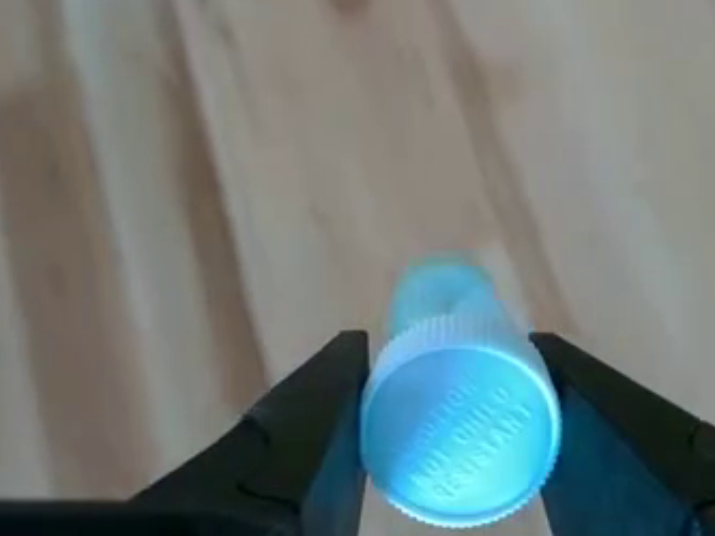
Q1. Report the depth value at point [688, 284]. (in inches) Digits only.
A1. 8.1

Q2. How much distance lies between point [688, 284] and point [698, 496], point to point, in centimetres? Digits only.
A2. 16.3

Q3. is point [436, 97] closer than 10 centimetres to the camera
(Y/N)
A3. N

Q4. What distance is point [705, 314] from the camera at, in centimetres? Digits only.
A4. 20.3

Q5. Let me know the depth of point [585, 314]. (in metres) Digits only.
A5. 0.211

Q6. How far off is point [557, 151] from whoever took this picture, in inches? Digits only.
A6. 8.7

